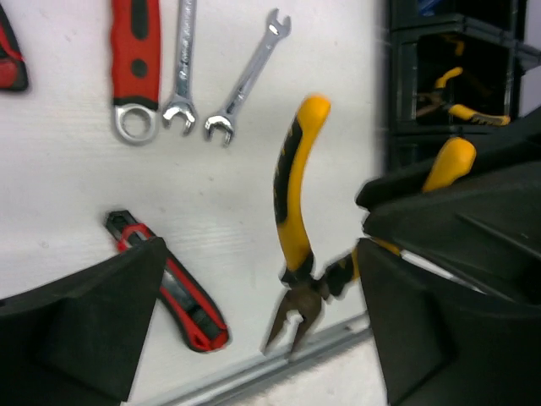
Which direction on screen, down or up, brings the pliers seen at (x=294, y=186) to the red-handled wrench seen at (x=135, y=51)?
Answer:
up
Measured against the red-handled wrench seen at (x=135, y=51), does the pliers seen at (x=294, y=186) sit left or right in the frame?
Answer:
right
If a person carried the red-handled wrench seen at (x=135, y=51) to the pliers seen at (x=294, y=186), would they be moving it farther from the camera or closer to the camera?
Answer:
closer
